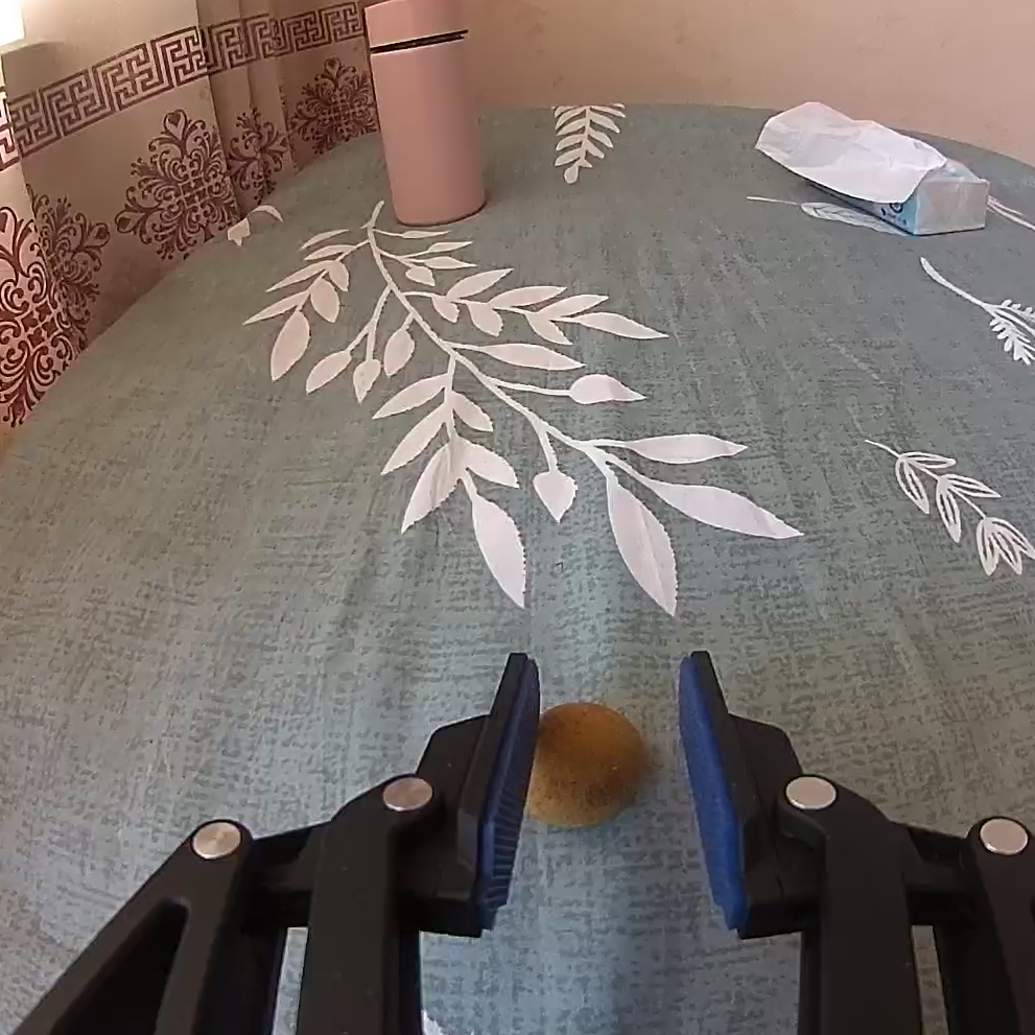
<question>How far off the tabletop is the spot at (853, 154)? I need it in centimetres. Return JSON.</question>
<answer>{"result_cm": 5.2}</answer>
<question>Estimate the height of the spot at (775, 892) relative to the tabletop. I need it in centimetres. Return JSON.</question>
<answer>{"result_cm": 6.6}</answer>
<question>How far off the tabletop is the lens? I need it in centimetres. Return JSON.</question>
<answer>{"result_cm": 14.4}</answer>
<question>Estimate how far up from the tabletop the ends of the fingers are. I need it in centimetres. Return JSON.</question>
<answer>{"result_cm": 2.7}</answer>
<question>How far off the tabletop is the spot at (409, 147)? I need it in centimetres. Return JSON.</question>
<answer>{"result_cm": 5.6}</answer>
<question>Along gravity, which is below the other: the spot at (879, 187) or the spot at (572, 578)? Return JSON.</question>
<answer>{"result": "spot at (572, 578)"}</answer>
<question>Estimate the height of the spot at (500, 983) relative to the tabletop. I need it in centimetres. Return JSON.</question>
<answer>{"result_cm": 0.0}</answer>
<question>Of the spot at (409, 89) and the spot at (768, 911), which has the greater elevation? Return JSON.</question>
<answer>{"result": "spot at (409, 89)"}</answer>
